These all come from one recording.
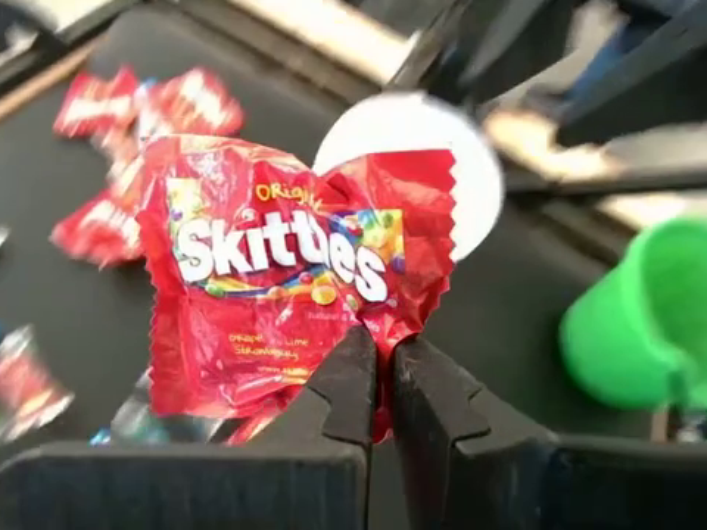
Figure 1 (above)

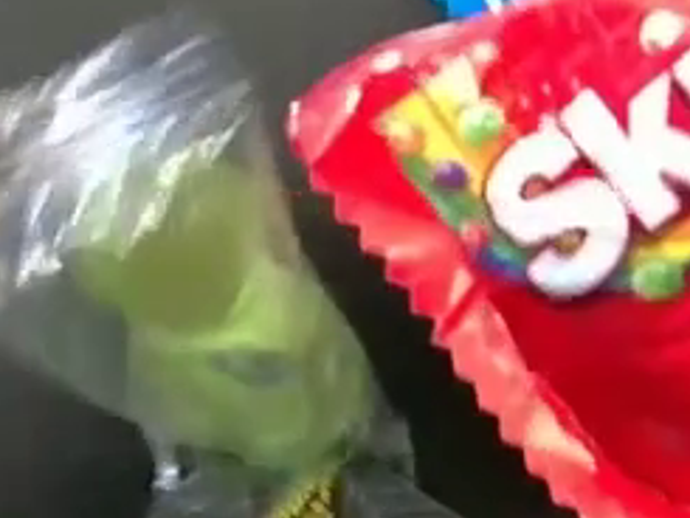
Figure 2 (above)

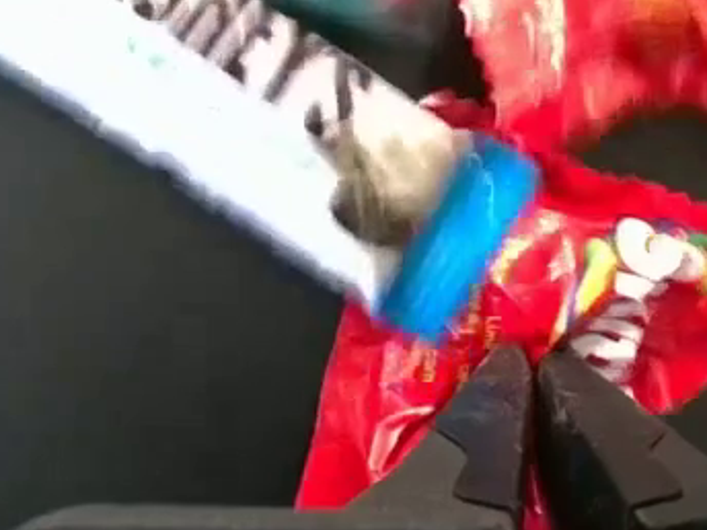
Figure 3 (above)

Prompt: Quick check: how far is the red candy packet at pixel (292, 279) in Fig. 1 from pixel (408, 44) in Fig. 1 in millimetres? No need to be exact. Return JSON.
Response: {"answer_mm": 653}

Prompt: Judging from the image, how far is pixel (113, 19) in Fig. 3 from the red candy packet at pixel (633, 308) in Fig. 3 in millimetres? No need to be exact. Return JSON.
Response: {"answer_mm": 86}

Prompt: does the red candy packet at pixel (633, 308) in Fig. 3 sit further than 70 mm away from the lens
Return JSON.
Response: {"answer": true}

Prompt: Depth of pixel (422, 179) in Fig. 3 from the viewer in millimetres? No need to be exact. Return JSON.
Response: {"answer_mm": 99}

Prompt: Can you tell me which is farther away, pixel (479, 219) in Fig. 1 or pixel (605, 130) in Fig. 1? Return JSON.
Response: {"answer": "pixel (479, 219) in Fig. 1"}

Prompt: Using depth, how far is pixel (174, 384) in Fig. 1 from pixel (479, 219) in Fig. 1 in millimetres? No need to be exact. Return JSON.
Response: {"answer_mm": 322}

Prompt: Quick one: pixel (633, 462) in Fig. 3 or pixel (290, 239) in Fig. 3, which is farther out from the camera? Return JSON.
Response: {"answer": "pixel (290, 239) in Fig. 3"}

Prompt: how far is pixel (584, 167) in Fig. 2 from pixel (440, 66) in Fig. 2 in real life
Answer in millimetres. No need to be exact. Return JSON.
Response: {"answer_mm": 14}

